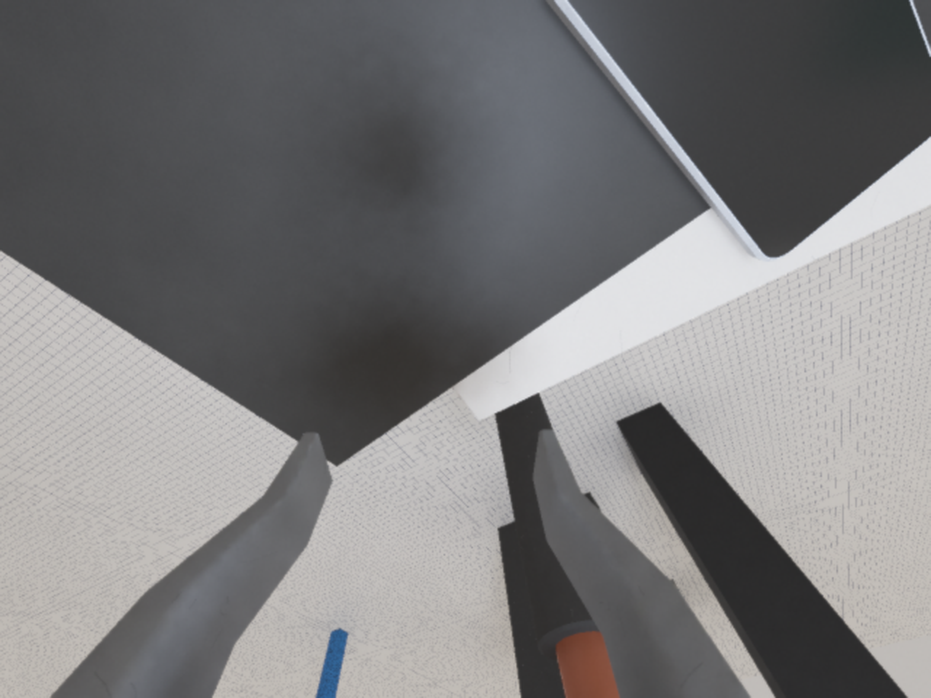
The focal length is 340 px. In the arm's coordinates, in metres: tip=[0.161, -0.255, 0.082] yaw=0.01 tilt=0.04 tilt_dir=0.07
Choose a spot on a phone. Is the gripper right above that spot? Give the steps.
Phone: pixel (768, 99)
Spot straight below the gripper: (436, 330)
Error right in the image ≈ 0.123 m
Error up in the image ≈ 0.093 m
Image right, in the arm's axes = (cos(yaw), sin(yaw)) = (cos(0.01), sin(0.01)) = (1.000, 0.010)
Image up, in the arm's axes = (-sin(yaw), cos(yaw)) = (-0.010, 1.000)
Move = error right · image right + error up · image up = 0.123 · (1.000, 0.010) + 0.093 · (-0.010, 1.000) = (0.122, 0.094) m
Goal = tip + move = (0.161, -0.255) + (0.122, 0.094) = (0.283, -0.161) m
Distance to move = √(0.122² + 0.094²) = 0.154 m
Lined up (within 0.02 m)? 0.154 ≥ 0.02, so no
